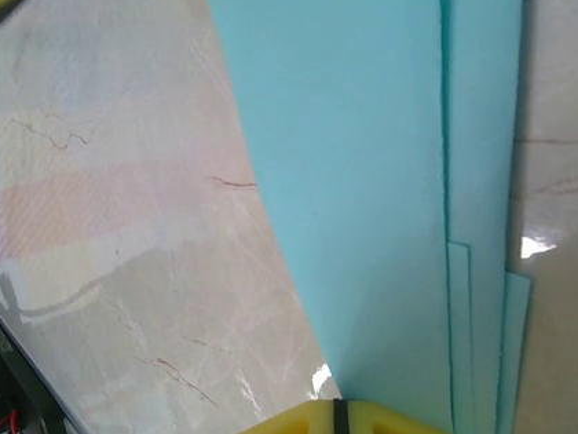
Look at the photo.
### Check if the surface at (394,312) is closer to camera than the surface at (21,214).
Yes.

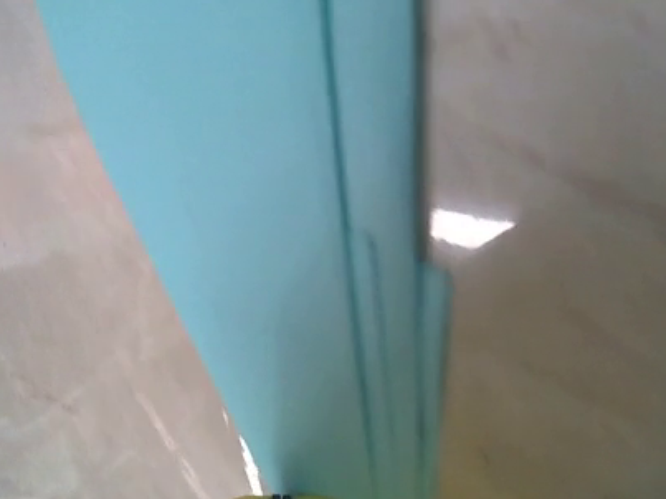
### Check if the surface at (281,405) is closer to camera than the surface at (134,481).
Yes.

